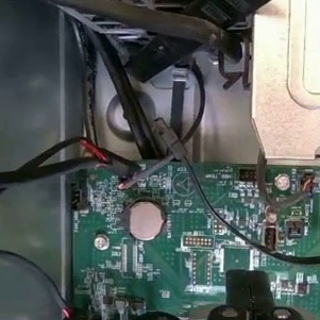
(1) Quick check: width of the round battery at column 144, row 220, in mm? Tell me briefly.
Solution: Close to 22 millimetres.
